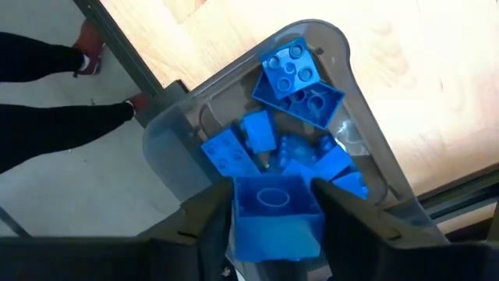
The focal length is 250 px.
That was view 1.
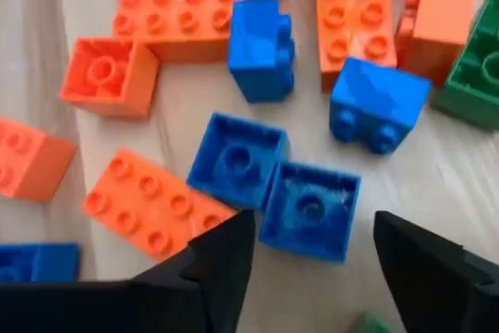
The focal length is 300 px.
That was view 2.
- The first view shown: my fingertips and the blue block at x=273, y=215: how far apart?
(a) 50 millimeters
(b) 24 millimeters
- (b)
